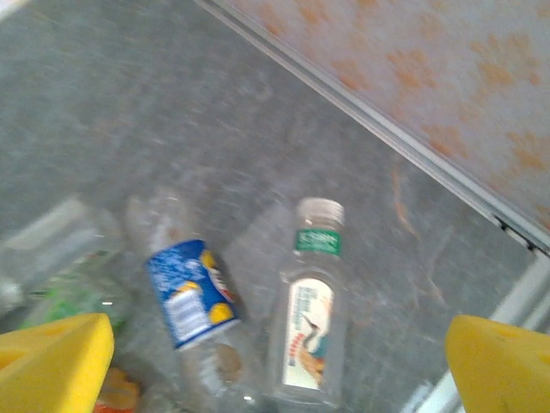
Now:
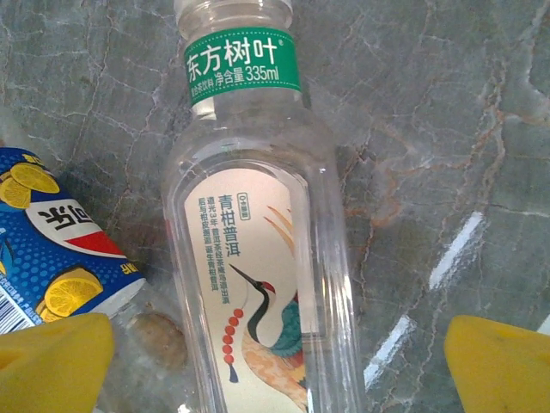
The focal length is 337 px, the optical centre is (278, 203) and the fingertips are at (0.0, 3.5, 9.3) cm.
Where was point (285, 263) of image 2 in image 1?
[325, 320]
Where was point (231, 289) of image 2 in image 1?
[301, 324]
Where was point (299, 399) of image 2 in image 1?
[317, 379]
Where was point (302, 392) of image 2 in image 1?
[319, 376]
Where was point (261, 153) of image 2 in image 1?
[326, 276]
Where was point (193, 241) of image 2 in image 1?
[291, 301]
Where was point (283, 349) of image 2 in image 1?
[316, 355]
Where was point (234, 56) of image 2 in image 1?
[319, 238]
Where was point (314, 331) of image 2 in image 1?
[330, 350]
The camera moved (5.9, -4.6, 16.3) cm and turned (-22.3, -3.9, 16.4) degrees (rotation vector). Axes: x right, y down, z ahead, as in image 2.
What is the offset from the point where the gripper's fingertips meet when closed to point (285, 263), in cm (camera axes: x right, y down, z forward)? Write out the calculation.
In image 1: (325, 320)
Lens distortion: small
Corrected for the turn = (325, 320) rotated by (22.3, 3.9, -16.4) degrees = (358, 166)
Parallax in y = 166 - 263 = -97 px
Pixels from centre = 166 - 203 = -37 px
Depth = (focal length * move down - pixels from centre * move ahead) / parallax = (337 * (-4.6) - (-37) * 16.3) / (-97) = (-1550.2 - (-603.1)) / (-97) = -947.1 / (-97) = 9.8 cm
Right of the camera = (x - centre x) * depth / focal length = (285 - 278) * 9.8 / 337 = 0.2 cm
Down from the camera = (y - centre y) * depth / focal length = (263 - 203) * 9.8 / 337 = 1.7 cm
From the fingertips = (right, down, depth) - fingertips = (0.2, 1.7, 9.8) - (0.0, 3.5, 9.3) = (0.2, -1.8, 0.5) cm
Between the fingers? maybe
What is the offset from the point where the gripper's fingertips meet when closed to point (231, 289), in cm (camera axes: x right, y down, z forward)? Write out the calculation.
In image 1: (301, 324)
Lens distortion: small
Corrected for the turn = (301, 324) rotated by (22.3, 3.9, -16.4) degrees = (336, 176)
Parallax in y = 176 - 289 = -113 px
Pixels from centre = 176 - 203 = -27 px
Depth = (focal length * move down - pixels from centre * move ahead) / parallax = (337 * (-4.6) - (-27) * 16.3) / (-113) = (-1550.2 - (-440.1)) / (-113) = -1110.1 / (-113) = 9.8 cm
Right of the camera = (x - centre x) * depth / focal length = (231 - 278) * 9.8 / 337 = -1.4 cm
Down from the camera = (y - centre y) * depth / focal length = (289 - 203) * 9.8 / 337 = 2.5 cm
From the fingertips = (right, down, depth) - fingertips = (-1.4, 2.5, 9.8) - (0.0, 3.5, 9.3) = (-1.4, -1.0, 0.5) cm
Between the fingers? maybe
